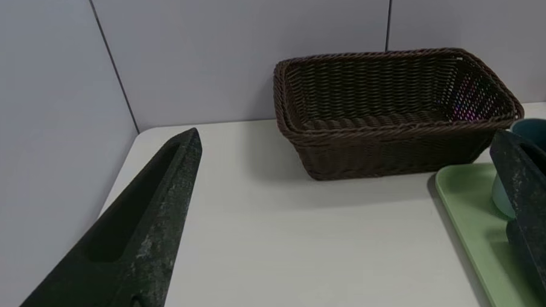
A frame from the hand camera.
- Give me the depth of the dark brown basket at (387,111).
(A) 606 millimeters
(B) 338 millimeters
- A
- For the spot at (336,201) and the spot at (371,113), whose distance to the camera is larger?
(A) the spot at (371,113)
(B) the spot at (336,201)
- A
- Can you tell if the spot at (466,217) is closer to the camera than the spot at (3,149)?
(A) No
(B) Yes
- A
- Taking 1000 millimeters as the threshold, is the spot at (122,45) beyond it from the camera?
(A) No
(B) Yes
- A
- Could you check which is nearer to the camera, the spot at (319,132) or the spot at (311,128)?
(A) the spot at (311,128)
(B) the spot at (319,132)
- B
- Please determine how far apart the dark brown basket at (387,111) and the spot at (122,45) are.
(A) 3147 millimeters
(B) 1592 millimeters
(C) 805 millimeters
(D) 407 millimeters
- D
